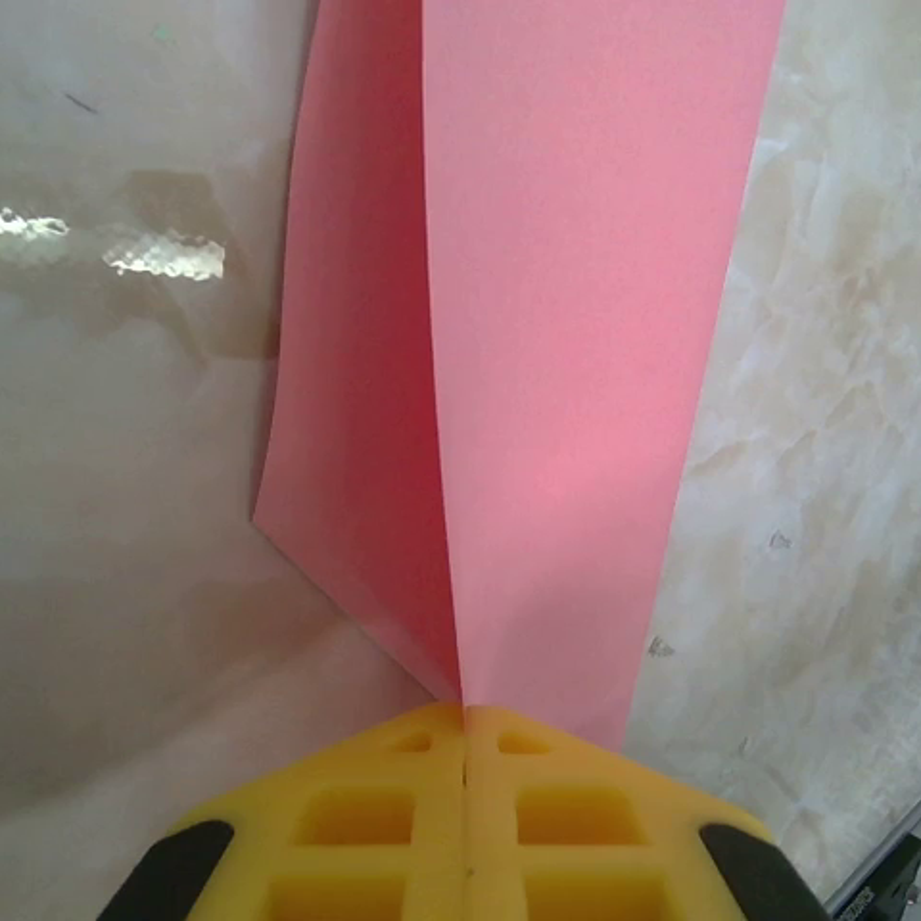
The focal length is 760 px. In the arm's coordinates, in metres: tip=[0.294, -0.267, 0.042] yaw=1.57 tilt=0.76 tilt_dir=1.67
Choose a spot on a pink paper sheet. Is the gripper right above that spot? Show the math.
Pink paper sheet: pixel (568, 202)
Where the gripper would land: (339, 646)
Error right in the image ≈ 0.041 m
Error up in the image ≈ 0.062 m
Image right, in the arm's axes = (cos(yaw), sin(yaw)) = (cos(1.57), sin(1.57)) = (0.001, 1.000)
Image up, in the arm's axes = (-sin(yaw), cos(yaw)) = (-1.000, 0.001)
Move = error right × image right + error up × image up = 0.041 × (0.001, 1.000) + 0.062 × (-1.000, 0.001) = (-0.062, 0.041) m
Target = tip + move = (0.294, -0.267) + (-0.062, 0.041) = (0.232, -0.226) m
Length of the move = √((-0.062)² + 0.041²) = 0.074 m
Lined up (within 0.02 m)? 0.074 ≥ 0.02, so no
